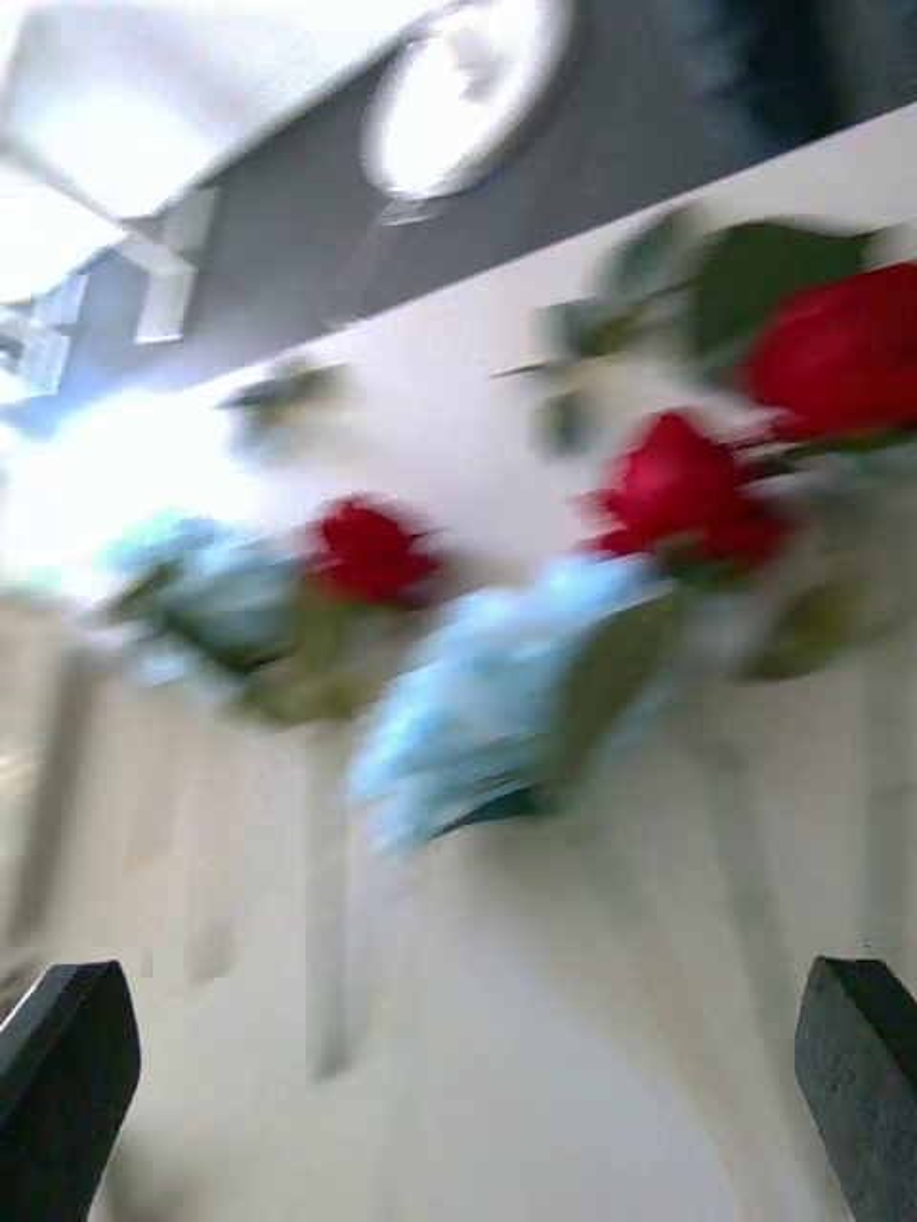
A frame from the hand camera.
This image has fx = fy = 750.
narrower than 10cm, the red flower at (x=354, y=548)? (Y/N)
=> Y.
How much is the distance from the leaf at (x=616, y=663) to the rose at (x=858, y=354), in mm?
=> It's about 149mm.
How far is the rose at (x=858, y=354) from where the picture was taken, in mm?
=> Roughly 274mm.
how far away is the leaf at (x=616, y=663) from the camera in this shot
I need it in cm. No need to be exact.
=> The camera is 32cm from the leaf at (x=616, y=663).
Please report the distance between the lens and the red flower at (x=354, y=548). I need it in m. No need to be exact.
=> About 0.44m from the camera.
